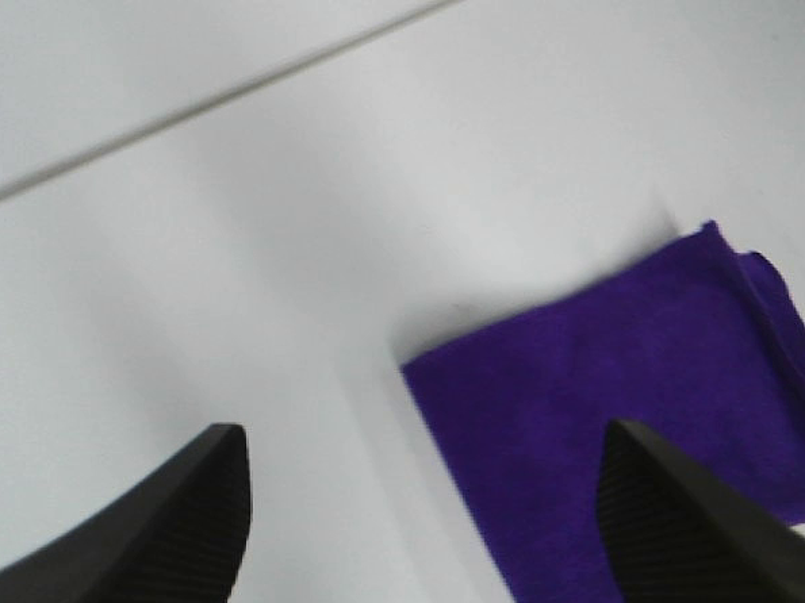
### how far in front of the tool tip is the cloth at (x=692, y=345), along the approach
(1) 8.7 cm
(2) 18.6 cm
(2)

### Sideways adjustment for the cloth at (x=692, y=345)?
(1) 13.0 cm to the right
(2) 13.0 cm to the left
(1)

